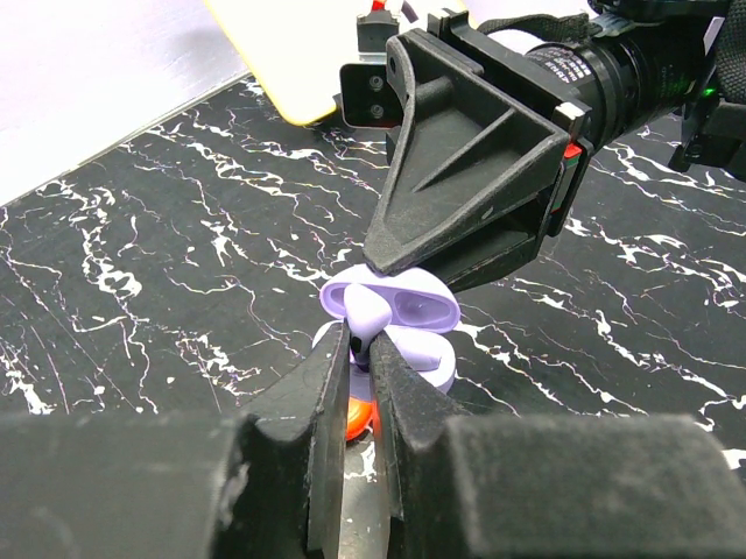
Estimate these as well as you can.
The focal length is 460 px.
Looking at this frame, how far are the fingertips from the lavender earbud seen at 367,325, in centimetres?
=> 1.1 centimetres
